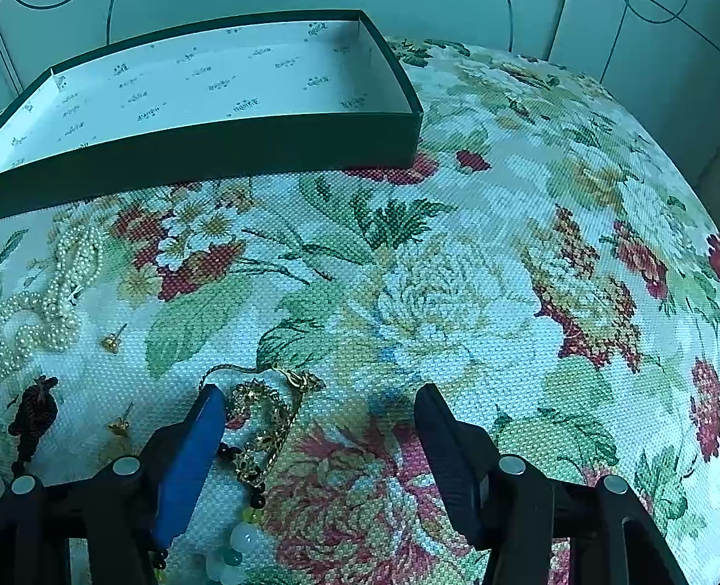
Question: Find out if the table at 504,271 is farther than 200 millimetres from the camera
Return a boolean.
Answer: False

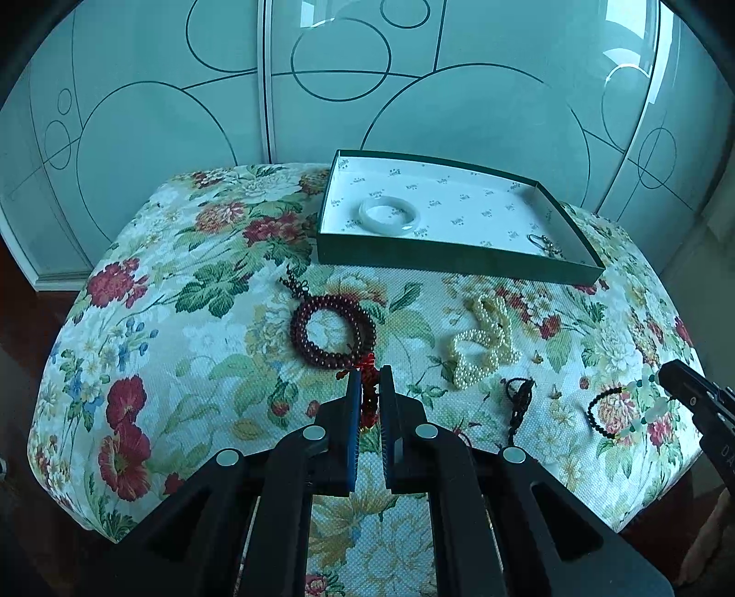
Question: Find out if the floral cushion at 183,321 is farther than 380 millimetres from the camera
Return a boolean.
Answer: False

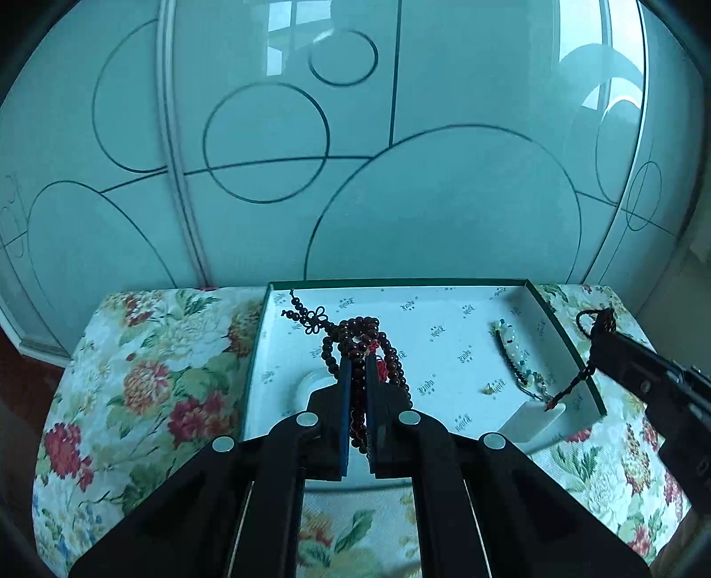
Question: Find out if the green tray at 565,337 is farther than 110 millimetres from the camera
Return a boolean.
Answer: True

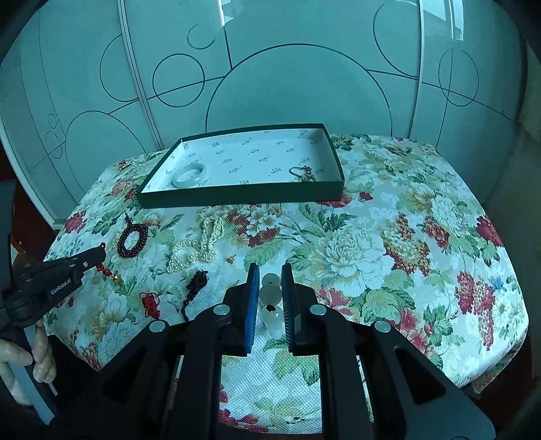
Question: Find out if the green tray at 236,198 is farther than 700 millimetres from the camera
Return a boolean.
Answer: False

